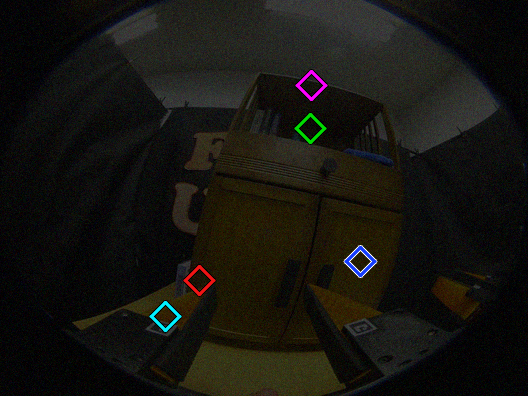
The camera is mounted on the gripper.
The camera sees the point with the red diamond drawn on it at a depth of 36 cm.
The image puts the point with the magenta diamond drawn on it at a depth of 57 cm.
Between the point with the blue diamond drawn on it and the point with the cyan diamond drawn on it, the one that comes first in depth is the point with the cyan diamond drawn on it.
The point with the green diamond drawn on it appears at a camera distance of 84 cm.
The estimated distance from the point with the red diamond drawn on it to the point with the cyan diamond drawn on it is 33 cm.
